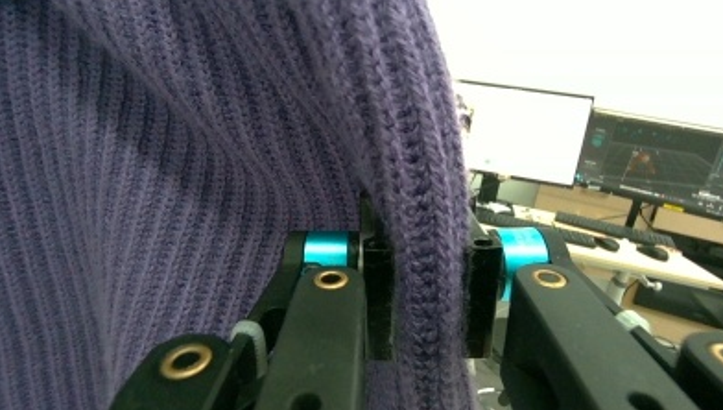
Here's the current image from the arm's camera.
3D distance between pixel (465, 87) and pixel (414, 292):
1.7 m
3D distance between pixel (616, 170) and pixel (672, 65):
1.4 m
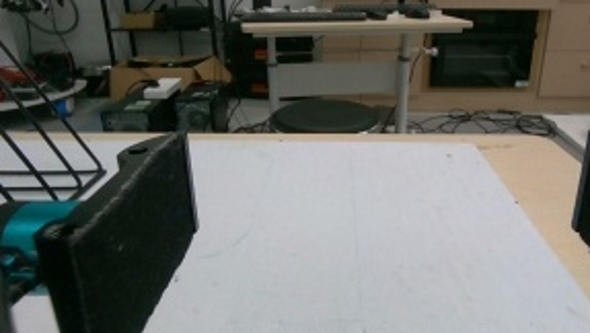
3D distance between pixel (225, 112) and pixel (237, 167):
1.6 m
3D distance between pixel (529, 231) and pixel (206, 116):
1.6 m
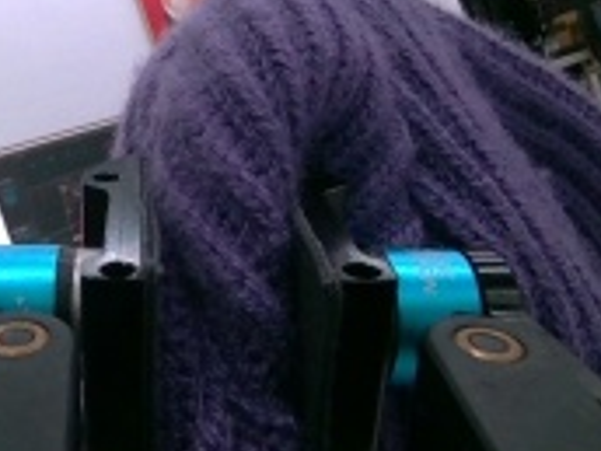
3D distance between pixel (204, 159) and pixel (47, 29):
3.4 m
